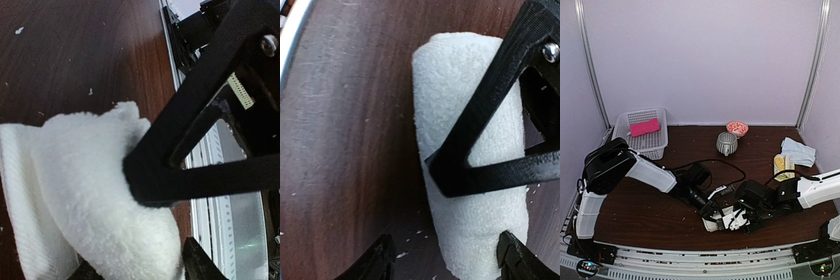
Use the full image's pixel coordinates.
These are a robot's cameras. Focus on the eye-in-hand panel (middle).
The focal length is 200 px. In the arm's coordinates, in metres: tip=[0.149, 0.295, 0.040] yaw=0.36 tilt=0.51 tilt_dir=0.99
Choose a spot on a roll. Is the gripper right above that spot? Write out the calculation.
Roll: pixel (479, 219)
Spot straight below the gripper: (447, 244)
Gap right in the picture ≈ 0.011 m
Gap up in the picture ≈ 0.018 m
Picture right, in the arm's axes = (cos(yaw), sin(yaw)) = (cos(0.36), sin(0.36)) = (0.936, 0.352)
Picture up, in the arm's axes = (-sin(yaw), cos(yaw)) = (-0.352, 0.936)
Move = gap right * picture right + gap up * picture up = 0.011 * (0.936, 0.352) + 0.018 * (-0.352, 0.936) = (0.004, 0.021) m
New position = tip + move = (0.149, 0.295) + (0.004, 0.021) = (0.153, 0.316) m
Distance to move = sqrt(0.004^2 + 0.021^2) = 0.021 m
Lined up (within 0.02 m)? 0.021 >= 0.02, so no
